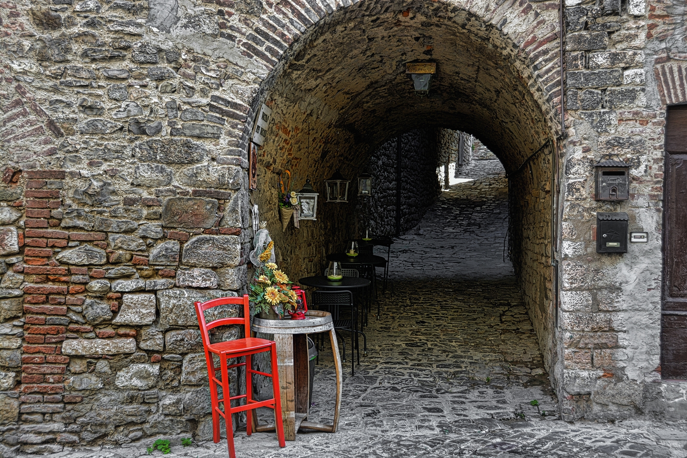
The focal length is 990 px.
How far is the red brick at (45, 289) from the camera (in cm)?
677.0
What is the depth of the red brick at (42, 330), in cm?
689.5
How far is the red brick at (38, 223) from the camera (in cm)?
692.3
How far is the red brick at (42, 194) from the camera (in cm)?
690.9
